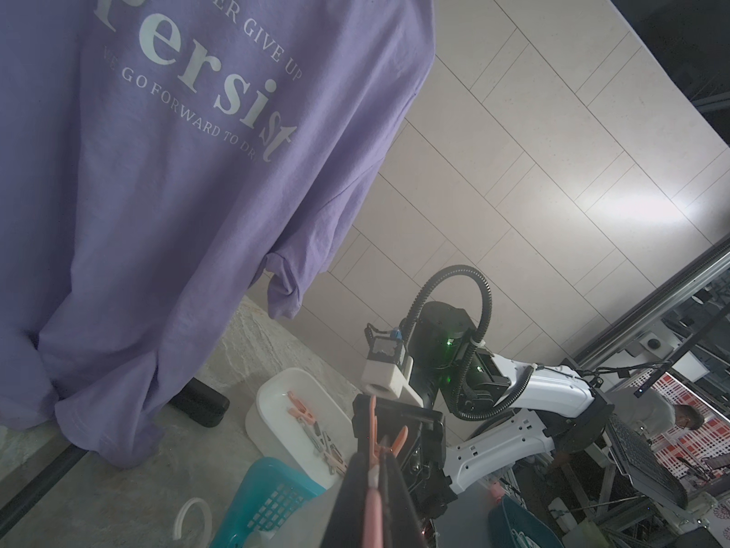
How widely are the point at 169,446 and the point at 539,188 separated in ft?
2.82

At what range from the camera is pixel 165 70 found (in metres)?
0.27

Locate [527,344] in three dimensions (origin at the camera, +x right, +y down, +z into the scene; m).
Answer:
(0.450, 0.184, 0.824)

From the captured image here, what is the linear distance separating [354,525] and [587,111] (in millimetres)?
882

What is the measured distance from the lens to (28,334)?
37.3 centimetres

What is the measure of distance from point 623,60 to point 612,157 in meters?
0.18

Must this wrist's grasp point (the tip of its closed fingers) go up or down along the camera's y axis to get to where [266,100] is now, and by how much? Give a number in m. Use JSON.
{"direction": "up", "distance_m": 0.213}

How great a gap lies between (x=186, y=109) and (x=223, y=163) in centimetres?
5.3

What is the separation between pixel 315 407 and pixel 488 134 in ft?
2.25

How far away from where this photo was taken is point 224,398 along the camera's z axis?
49.7 centimetres

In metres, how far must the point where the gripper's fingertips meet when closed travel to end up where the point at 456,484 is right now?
0.56

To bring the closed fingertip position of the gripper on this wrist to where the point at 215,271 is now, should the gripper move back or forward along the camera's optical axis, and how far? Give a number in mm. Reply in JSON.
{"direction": "forward", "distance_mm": 238}

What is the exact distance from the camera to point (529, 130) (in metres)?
0.70

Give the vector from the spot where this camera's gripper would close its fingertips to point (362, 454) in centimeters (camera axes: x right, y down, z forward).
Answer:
(-0.3, -0.4, -0.4)

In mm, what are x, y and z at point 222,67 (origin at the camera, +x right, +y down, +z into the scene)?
(-124, -168, 279)

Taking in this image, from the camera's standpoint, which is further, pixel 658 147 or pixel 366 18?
pixel 658 147

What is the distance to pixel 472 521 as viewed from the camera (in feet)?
2.38

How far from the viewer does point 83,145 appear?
0.917ft

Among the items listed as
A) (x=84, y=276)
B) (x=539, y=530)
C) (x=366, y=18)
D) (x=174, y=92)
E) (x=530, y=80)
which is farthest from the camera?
(x=539, y=530)

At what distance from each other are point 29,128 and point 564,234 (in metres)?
0.91

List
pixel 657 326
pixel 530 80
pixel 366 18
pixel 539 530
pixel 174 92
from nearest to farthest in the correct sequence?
pixel 174 92 → pixel 366 18 → pixel 530 80 → pixel 657 326 → pixel 539 530

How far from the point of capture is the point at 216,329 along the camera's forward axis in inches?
14.48

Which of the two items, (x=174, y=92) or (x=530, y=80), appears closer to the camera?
(x=174, y=92)

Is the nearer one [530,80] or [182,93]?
[182,93]

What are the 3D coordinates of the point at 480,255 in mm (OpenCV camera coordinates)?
(294, -42, 775)

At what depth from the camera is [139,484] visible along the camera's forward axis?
0.38 m

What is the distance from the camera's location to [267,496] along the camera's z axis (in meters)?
0.40
